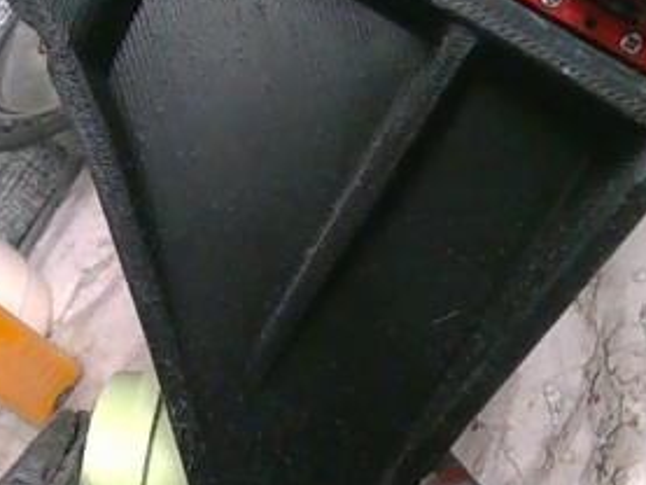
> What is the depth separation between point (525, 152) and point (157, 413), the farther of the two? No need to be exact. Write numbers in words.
two centimetres
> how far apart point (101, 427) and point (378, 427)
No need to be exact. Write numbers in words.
four centimetres
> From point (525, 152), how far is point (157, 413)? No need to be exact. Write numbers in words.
six centimetres
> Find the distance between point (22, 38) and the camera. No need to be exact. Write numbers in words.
sixty-seven centimetres
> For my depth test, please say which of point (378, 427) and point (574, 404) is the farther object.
point (574, 404)
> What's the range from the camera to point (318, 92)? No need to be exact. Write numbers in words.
ten centimetres
